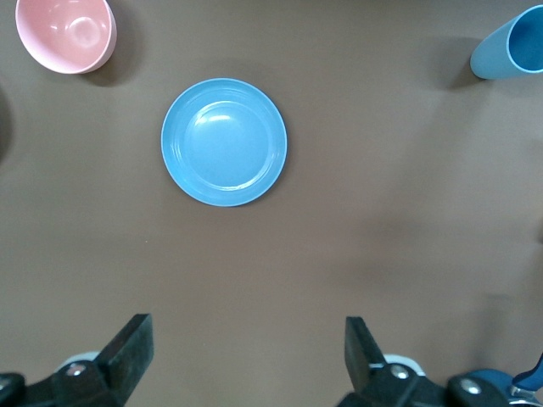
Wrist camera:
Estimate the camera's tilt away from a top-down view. Around 11 deg.
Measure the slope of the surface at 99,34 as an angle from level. Around 14 deg.
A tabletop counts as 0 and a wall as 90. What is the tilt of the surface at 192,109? Around 15 deg.
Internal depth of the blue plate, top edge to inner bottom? Around 14 millimeters.
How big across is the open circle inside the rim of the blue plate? Around 187 millimeters.
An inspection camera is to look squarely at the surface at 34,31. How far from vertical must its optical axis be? Around 64 deg.
